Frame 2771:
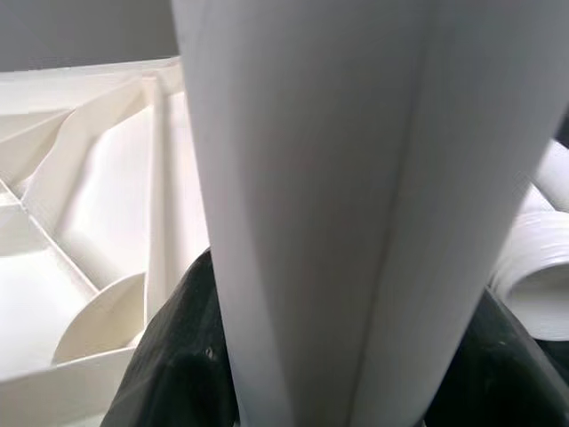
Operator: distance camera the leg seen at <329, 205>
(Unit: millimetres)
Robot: 50 mm
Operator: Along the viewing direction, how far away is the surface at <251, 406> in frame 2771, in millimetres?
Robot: 62 mm
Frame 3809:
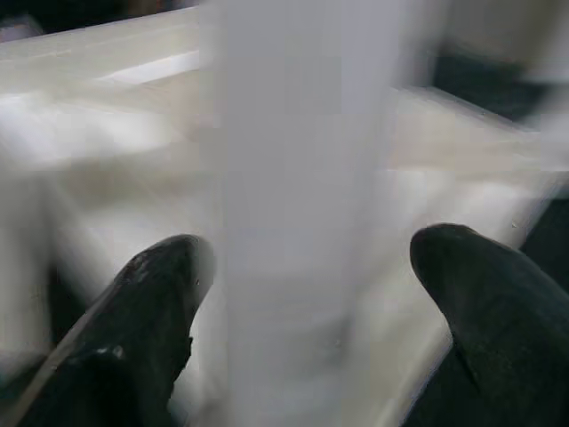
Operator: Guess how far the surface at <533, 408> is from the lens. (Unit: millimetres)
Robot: 58 mm
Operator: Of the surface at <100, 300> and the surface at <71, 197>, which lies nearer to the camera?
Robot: The surface at <100, 300>
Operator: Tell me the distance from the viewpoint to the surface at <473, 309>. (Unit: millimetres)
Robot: 71 mm
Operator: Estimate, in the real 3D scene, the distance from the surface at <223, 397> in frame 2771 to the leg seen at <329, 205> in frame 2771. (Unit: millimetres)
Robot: 37 mm
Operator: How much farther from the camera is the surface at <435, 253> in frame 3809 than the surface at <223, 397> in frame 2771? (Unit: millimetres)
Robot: 29 mm
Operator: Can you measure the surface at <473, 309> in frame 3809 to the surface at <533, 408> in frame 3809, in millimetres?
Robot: 18 mm
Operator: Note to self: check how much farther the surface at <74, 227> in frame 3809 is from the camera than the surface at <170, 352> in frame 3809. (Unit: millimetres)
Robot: 119 mm
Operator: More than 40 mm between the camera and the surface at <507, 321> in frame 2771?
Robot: Yes
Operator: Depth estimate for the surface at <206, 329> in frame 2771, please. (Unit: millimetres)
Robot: 59 mm
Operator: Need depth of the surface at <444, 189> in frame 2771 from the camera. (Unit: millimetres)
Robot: 48 mm
